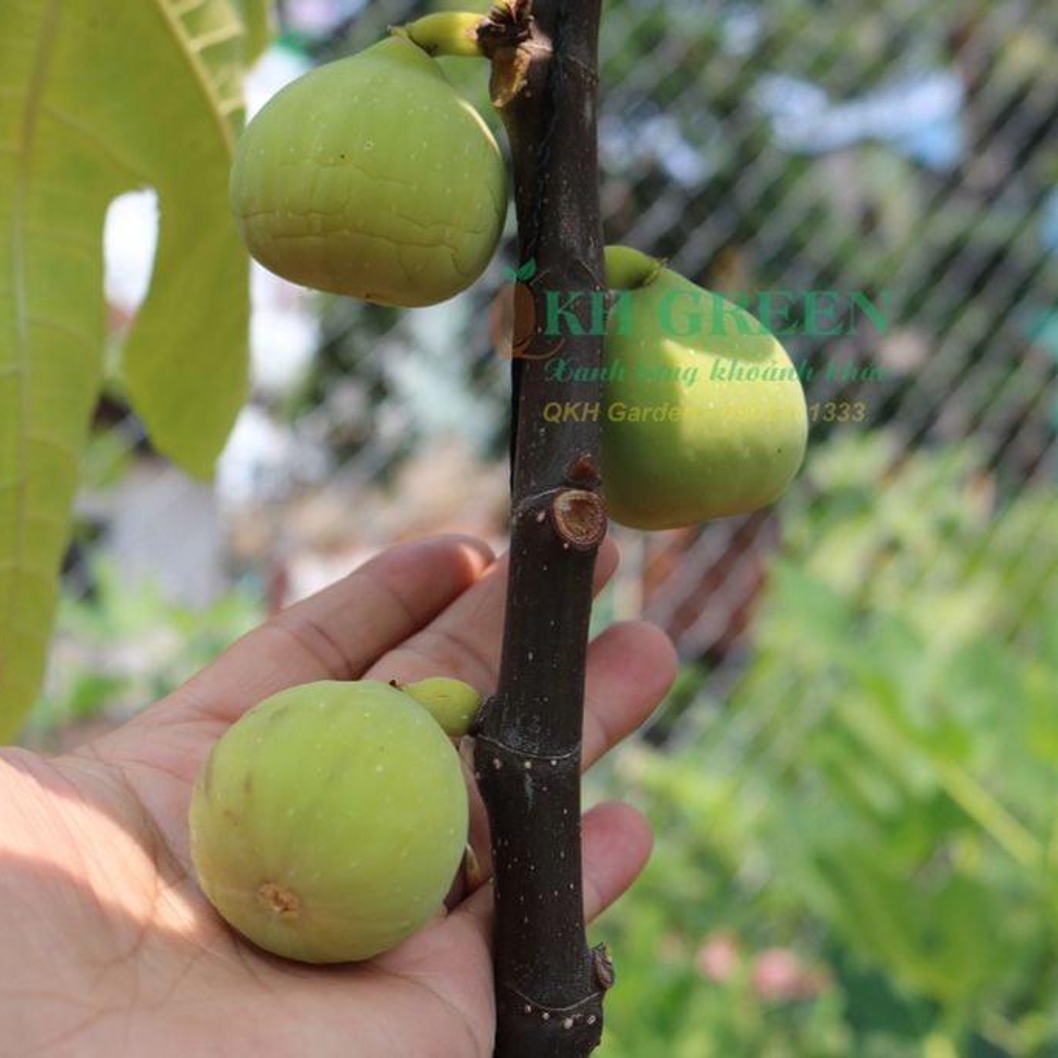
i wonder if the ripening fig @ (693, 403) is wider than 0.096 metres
nope

